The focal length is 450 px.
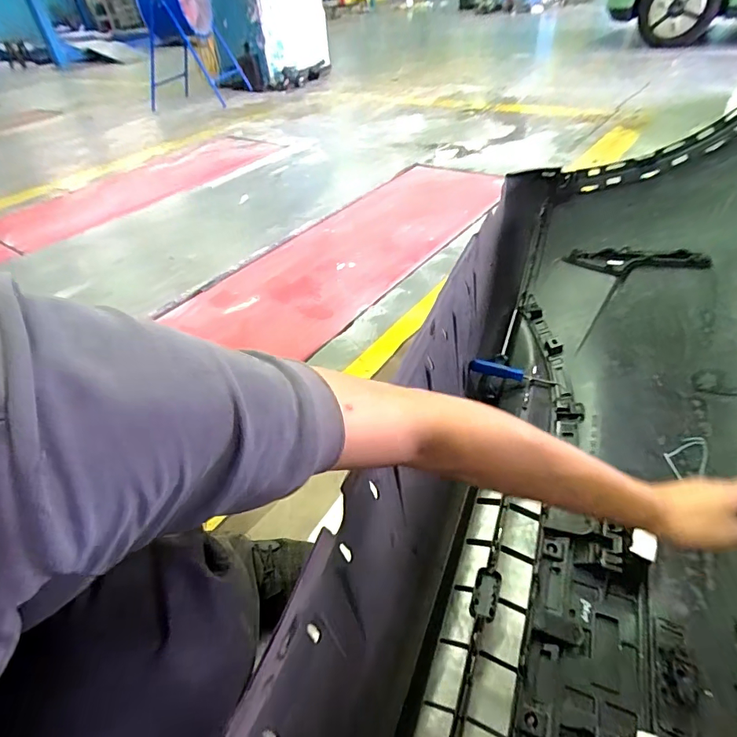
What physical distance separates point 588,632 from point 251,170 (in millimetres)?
2329

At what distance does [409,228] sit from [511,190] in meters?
0.63

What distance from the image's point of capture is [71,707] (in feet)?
0.79

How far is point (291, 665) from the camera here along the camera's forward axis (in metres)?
0.35

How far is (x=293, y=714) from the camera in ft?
1.19

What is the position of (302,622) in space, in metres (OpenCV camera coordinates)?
(-0.052, 0.201, 0.356)

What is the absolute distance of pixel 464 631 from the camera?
2.052ft

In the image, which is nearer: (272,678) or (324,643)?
(272,678)

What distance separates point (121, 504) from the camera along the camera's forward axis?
0.21m

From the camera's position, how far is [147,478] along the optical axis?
0.710ft

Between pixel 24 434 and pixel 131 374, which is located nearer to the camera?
pixel 24 434

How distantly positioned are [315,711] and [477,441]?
0.29 metres

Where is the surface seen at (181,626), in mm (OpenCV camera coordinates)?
(-111, 154, 269)

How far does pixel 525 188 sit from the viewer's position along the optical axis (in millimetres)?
1043

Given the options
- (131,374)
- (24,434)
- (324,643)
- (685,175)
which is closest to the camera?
(24,434)

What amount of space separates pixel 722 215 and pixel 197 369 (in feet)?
3.68

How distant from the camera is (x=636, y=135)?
212.3 cm

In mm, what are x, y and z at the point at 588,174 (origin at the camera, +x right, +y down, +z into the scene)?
(495, -437, 1014)

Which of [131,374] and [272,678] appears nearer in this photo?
[131,374]

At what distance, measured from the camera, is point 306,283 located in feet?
4.58

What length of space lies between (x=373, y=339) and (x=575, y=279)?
50.2cm

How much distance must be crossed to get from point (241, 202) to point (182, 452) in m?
2.03

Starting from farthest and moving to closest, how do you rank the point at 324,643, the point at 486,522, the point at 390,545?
the point at 486,522, the point at 390,545, the point at 324,643
